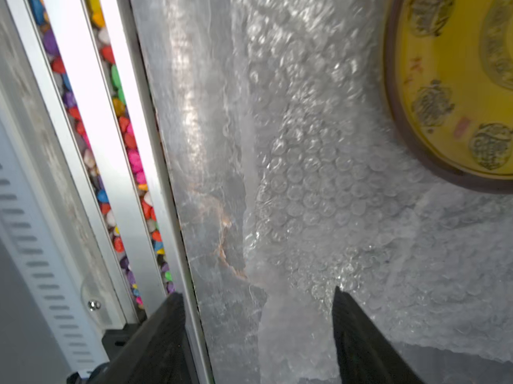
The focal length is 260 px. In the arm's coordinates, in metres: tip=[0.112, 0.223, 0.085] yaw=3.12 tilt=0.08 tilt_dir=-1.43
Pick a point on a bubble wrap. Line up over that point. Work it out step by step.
Bubble wrap: at (488, 275)
Where the gripper would land: (255, 201)
Offset right in the picture ≈ 0.160 m
Offset up in the picture ≈ -0.051 m
Picture right, in the arm's axes = (cos(yaw), sin(yaw)) = (cos(3.12), sin(3.12)) = (-1.000, 0.022)
Picture up, in the arm's axes = (-sin(yaw), cos(yaw)) = (-0.022, -1.000)
Move = offset right × picture right + offset up × picture up = 0.160 × (-1.000, 0.022) + (-0.051) × (-0.022, -1.000) = (-0.159, 0.055) m
Goal = tip + move = (0.112, 0.223) + (-0.159, 0.055) = (-0.047, 0.278) m
Distance to move = √((-0.159)² + 0.055²) = 0.168 m
Lined up to begin with (within 0.02 m)? 0.168 ≥ 0.02, so no
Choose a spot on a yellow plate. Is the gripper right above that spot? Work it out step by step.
Yellow plate: at (506, 43)
Where the gripper would land: (255, 201)
Offset right in the picture ≈ 0.119 m
Offset up in the picture ≈ 0.087 m
Picture right, in the arm's axes = (cos(yaw), sin(yaw)) = (cos(3.12), sin(3.12)) = (-1.000, 0.022)
Picture up, in the arm's axes = (-sin(yaw), cos(yaw)) = (-0.022, -1.000)
Move = offset right × picture right + offset up × picture up = 0.119 × (-1.000, 0.022) + 0.087 × (-0.022, -1.000) = (-0.121, -0.084) m
Goal = tip + move = (0.112, 0.223) + (-0.121, -0.084) = (-0.009, 0.139) m
Distance to move = √((-0.121)² + (-0.084)²) = 0.147 m
Lined up (within 0.02 m)? 0.147 ≥ 0.02, so no
